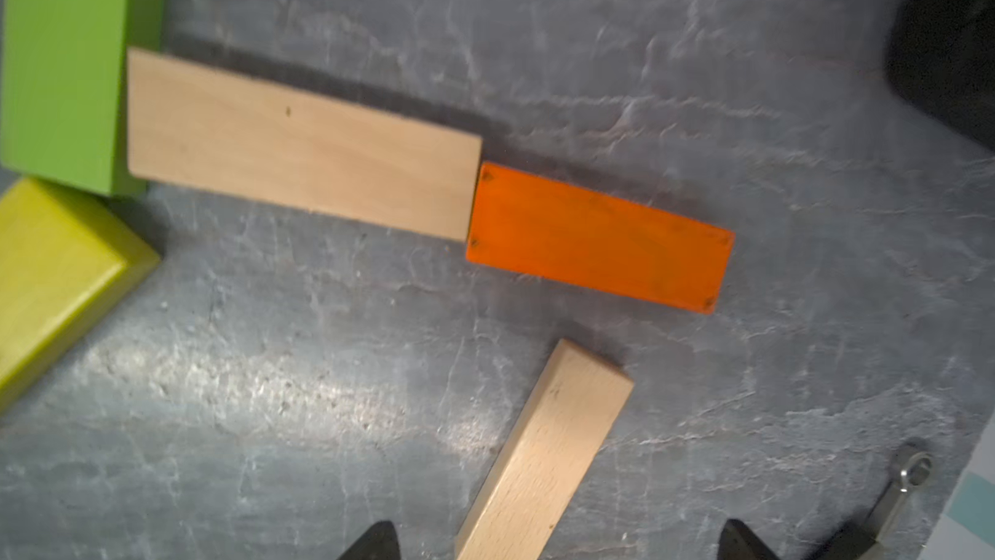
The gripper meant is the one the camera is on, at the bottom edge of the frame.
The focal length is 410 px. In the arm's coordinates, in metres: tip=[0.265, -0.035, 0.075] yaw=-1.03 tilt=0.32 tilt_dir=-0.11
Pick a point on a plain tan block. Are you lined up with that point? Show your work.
Plain tan block: at (578, 396)
Where the gripper would land: (531, 436)
Offset right in the picture ≈ 0.019 m
Offset up in the picture ≈ 0.013 m
Picture right, in the arm's axes = (cos(yaw), sin(yaw)) = (cos(-1.03), sin(-1.03)) = (0.515, -0.857)
Picture up, in the arm's axes = (-sin(yaw), cos(yaw)) = (0.857, 0.515)
Move = offset right × picture right + offset up × picture up = 0.019 × (0.515, -0.857) + 0.013 × (0.857, 0.515) = (0.021, -0.010) m
Goal = tip + move = (0.265, -0.035) + (0.021, -0.010) = (0.286, -0.045) m
Length of the move = √(0.021² + (-0.010)²) = 0.023 m
Lined up (within 0.02 m)? 0.023 ≥ 0.02, so no
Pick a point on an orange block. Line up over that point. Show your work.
Orange block: at (550, 229)
Where the gripper would land: (531, 436)
Offset right in the picture ≈ 0.007 m
Offset up in the picture ≈ 0.068 m
Picture right, in the arm's axes = (cos(yaw), sin(yaw)) = (cos(-1.03), sin(-1.03)) = (0.515, -0.857)
Picture up, in the arm's axes = (-sin(yaw), cos(yaw)) = (0.857, 0.515)
Move = offset right × picture right + offset up × picture up = 0.007 × (0.515, -0.857) + 0.068 × (0.857, 0.515) = (0.062, 0.029) m
Goal = tip + move = (0.265, -0.035) + (0.062, 0.029) = (0.327, -0.006) m
Length of the move = √(0.062² + 0.029²) = 0.068 m
Lined up to begin with (within 0.02 m)? 0.068 ≥ 0.02, so no
